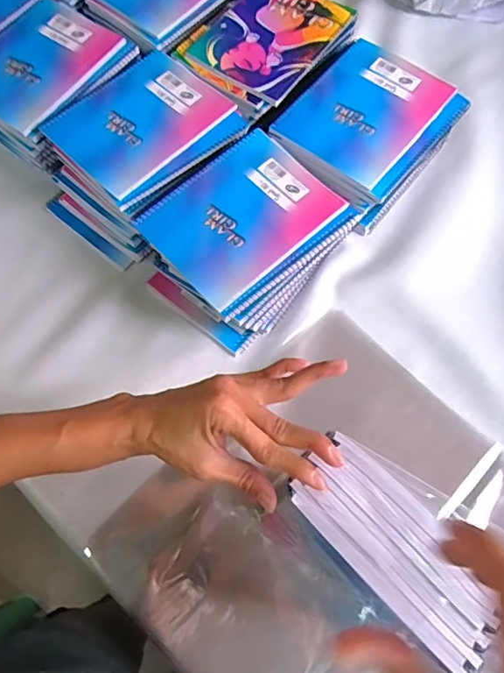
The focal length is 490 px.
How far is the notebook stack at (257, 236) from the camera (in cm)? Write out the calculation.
Edges: (180, 288), (315, 176)
Actual size ~ 21.2 cm
Apparent size = sqrt((315 - 180)**2 + (288 - 176)**2) = 175 px
Distance from the camera = focal length * actual size / apparent size = 490 * 21.2 / 175 = 59.4 cm
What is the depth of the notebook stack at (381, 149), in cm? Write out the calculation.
Edges: (320, 179), (429, 72)
Actual size ~ 20.1 cm
Apparent size = sqrt((429 - 320)**2 + (179 - 72)**2) = 153 px
Distance from the camera = focal length * actual size / apparent size = 490 * 20.1 / 153 = 64.4 cm
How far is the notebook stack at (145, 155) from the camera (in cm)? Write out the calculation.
Edges: (78, 204), (204, 80)
Actual size ~ 22.9 cm
Apparent size = sqrt((204 - 78)**2 + (204 - 80)**2) = 177 px
Distance from the camera = focal length * actual size / apparent size = 490 * 22.9 / 177 = 63.4 cm
